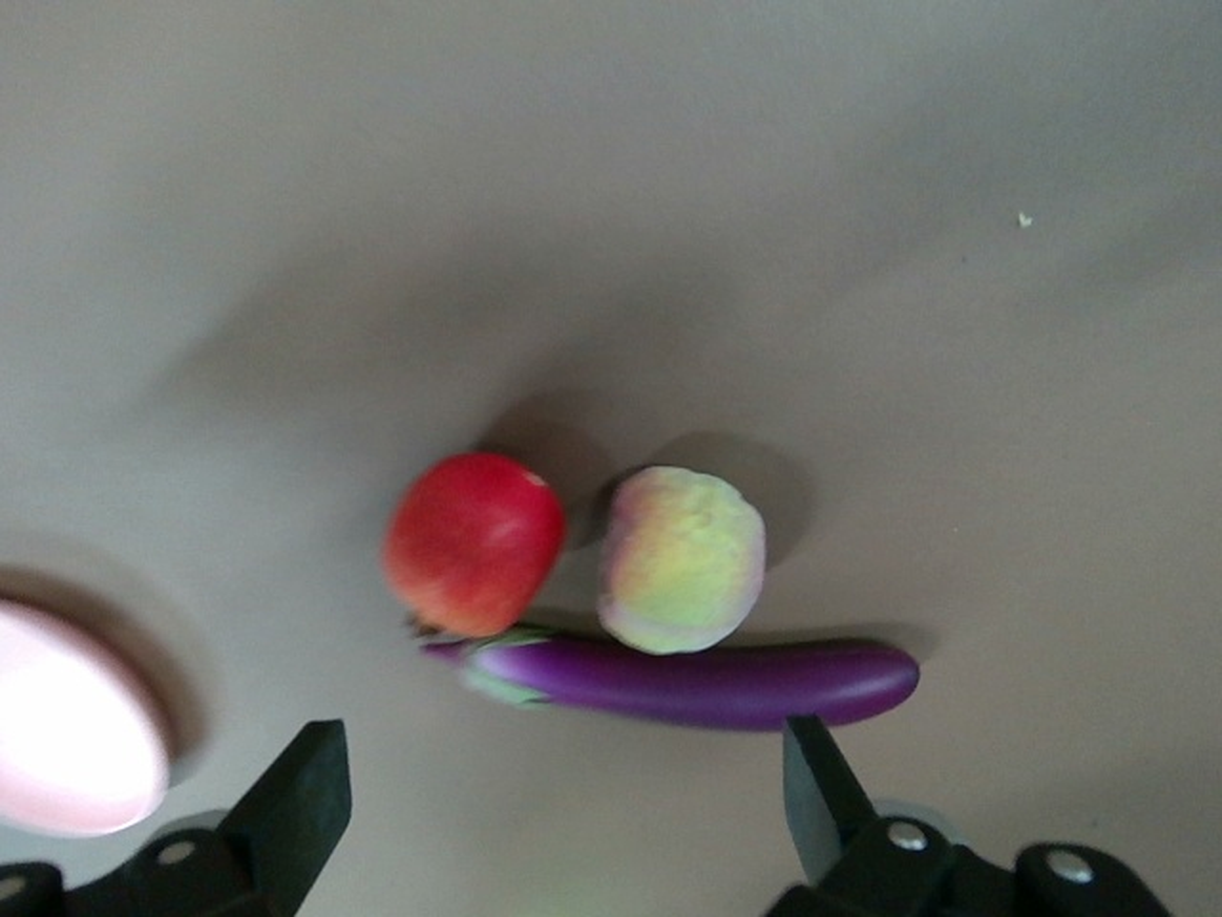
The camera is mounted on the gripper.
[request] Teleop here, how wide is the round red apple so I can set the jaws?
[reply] Approximately 6.6 centimetres
